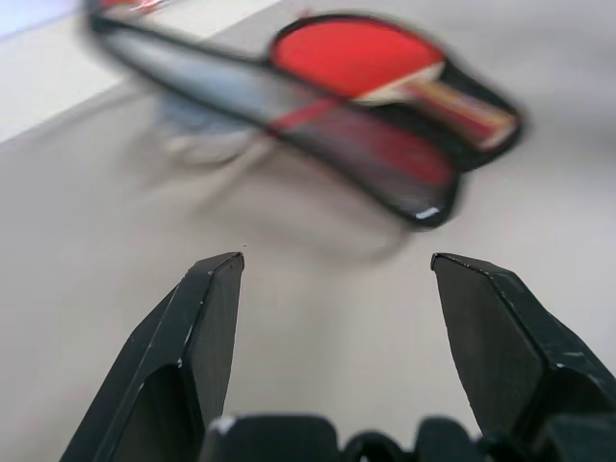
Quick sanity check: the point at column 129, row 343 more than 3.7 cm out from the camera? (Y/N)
Y
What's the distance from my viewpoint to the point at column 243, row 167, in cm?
About 25.4 cm from the camera.
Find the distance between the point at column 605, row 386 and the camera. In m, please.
About 0.056 m from the camera.
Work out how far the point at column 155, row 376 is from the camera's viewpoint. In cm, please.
Somewhere near 5.8 cm.
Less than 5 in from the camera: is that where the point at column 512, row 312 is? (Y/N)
Y
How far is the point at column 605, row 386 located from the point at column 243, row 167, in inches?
They're about 8.9 in apart.
